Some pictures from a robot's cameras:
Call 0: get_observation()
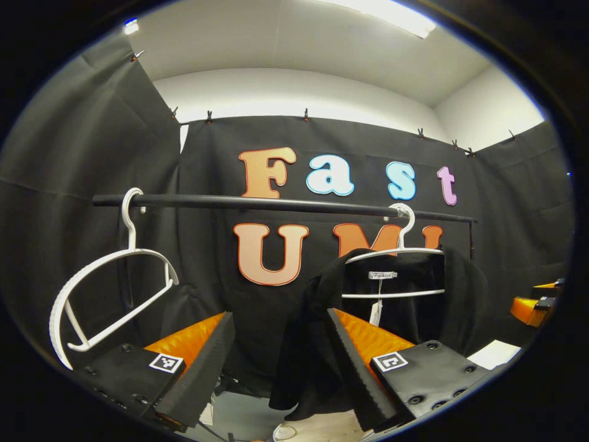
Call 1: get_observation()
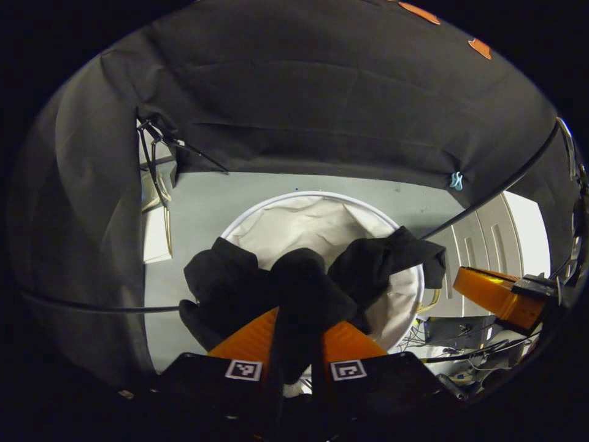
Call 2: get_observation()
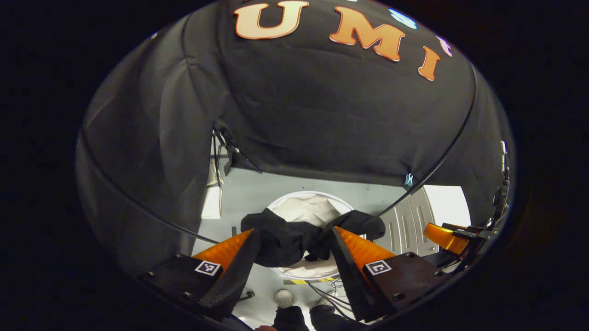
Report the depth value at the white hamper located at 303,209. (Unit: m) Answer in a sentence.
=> The white hamper located at 303,209 sits 0.636 meters from the camera.
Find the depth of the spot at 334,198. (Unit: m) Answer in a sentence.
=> Seen from the camera, the spot at 334,198 lies at a depth of 0.556 meters.
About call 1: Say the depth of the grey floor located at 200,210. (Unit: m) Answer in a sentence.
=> In camera coordinates, the grey floor located at 200,210 has a depth of 0.786 meters.
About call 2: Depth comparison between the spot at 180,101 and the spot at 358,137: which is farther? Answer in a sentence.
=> Of the two, the spot at 180,101 and the spot at 358,137, the farther is the spot at 358,137.
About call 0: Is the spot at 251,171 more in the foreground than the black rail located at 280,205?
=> nope
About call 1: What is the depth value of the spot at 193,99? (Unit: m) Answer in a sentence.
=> The spot at 193,99 lies at roughly 0.493 meters from the camera.
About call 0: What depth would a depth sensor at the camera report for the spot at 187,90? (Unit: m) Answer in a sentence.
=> The camera sees the spot at 187,90 at a depth of 1.232 meters.
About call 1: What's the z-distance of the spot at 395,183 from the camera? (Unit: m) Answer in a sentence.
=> The z-distance from the camera to the spot at 395,183 is 1.049 meters.
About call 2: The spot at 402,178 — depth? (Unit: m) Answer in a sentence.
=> The camera is separated from the spot at 402,178 by 1.125 meters.
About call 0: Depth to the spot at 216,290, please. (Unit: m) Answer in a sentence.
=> The estimated depth of the spot at 216,290 from the camera is 0.821 meters.
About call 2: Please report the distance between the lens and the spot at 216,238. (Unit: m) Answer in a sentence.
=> The depth at the spot at 216,238 is 0.720 meters.
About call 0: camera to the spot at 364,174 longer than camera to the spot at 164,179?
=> yep
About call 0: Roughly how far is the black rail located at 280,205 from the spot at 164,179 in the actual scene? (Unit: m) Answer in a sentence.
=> Measured in 3D, the distance from the black rail located at 280,205 to the spot at 164,179 is 0.803 meters.
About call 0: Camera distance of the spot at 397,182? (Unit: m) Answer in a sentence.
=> Looking through the camera, the spot at 397,182 is about 0.976 meters away.
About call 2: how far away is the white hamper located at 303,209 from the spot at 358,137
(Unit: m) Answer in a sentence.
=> The straight-line distance between the spot at 358,137 and the white hamper located at 303,209 is 0.575 meters.
